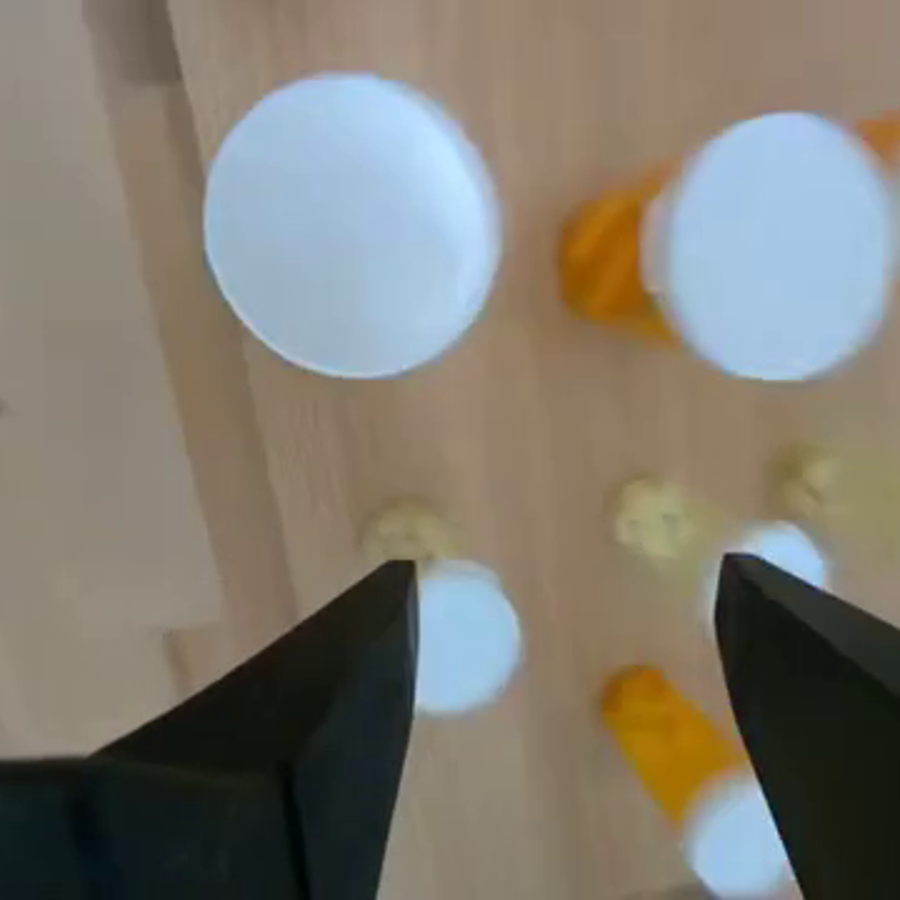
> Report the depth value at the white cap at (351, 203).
Around 4.7 inches.
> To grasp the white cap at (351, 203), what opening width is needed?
Approximately 1.7 inches.
